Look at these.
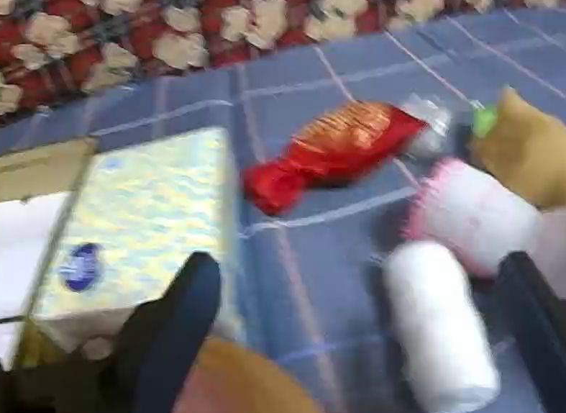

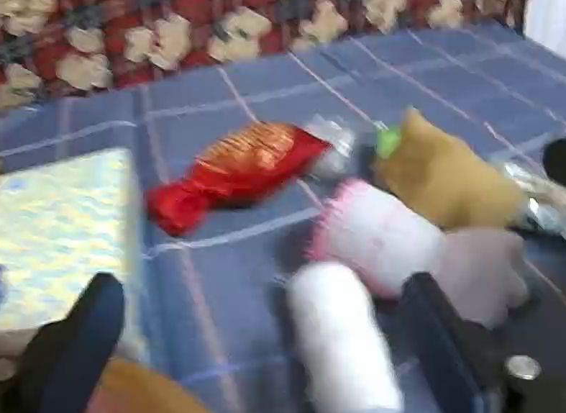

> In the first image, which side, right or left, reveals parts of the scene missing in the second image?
left
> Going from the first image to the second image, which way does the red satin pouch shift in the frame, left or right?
left
